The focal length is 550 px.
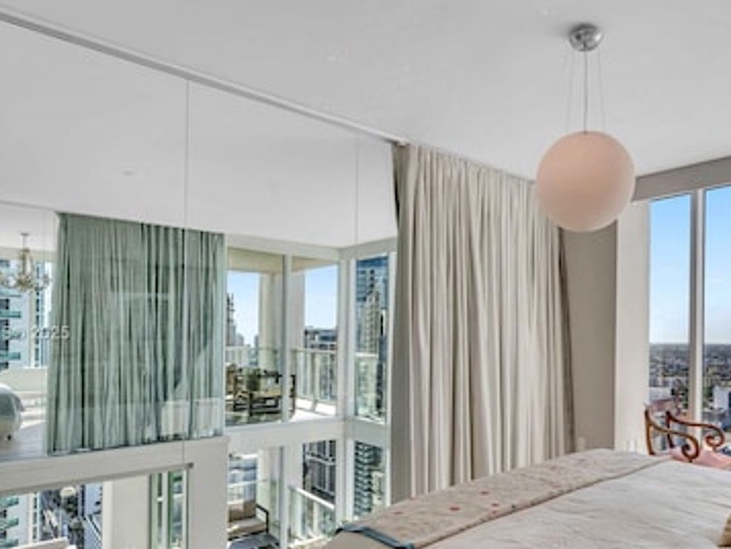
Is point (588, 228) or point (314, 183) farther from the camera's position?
point (314, 183)

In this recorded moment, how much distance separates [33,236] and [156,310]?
613 mm

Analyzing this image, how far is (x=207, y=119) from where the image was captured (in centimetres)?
337

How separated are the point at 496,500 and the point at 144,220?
92.1 inches

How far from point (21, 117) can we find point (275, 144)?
1243 mm

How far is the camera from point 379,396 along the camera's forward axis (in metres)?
4.02

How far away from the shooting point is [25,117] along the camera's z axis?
3251 mm

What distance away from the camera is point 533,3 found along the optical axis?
88.7 inches

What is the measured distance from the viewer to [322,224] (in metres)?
4.18

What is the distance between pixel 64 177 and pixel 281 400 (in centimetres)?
178

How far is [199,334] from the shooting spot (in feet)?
10.9

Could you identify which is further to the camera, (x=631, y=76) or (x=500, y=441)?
(x=500, y=441)

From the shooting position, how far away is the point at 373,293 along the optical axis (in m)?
4.13

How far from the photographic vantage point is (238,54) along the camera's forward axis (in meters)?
2.89

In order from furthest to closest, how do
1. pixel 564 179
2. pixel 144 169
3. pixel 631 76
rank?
pixel 144 169 → pixel 631 76 → pixel 564 179

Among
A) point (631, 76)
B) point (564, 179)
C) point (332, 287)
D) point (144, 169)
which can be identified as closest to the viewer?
point (564, 179)

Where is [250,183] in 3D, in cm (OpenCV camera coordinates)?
(-70, -57, 389)

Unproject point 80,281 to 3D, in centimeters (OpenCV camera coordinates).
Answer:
(-133, 6, 296)

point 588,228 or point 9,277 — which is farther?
point 9,277

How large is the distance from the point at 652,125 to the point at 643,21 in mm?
1240

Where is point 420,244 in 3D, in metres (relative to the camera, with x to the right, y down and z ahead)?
(0.40, -0.19, 3.79)

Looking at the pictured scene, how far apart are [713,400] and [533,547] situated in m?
3.18

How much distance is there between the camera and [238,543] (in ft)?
11.2
